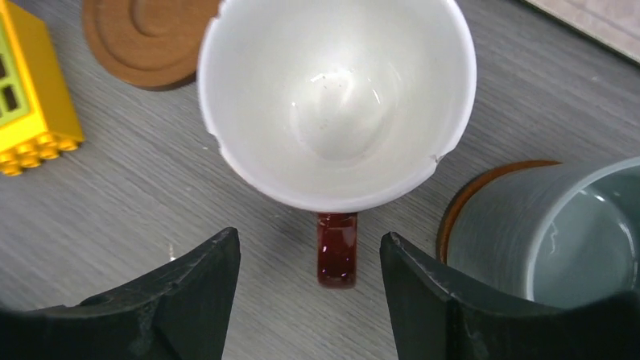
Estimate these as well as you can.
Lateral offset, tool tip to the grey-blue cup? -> Right: 14.5cm
